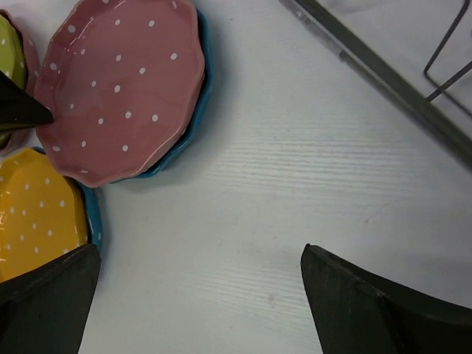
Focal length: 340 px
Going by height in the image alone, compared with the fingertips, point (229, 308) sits lower.
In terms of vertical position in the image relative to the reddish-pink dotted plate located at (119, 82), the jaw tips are further down.
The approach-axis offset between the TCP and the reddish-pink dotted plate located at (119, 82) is 21.4 cm.
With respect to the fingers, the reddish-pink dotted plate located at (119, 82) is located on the left.
